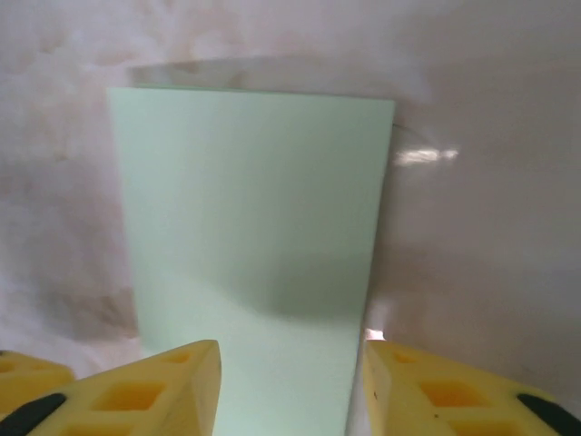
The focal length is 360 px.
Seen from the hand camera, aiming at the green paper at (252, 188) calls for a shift up.
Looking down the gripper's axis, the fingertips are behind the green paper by 3.3 cm.
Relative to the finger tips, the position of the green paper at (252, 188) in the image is higher.
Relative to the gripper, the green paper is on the left.
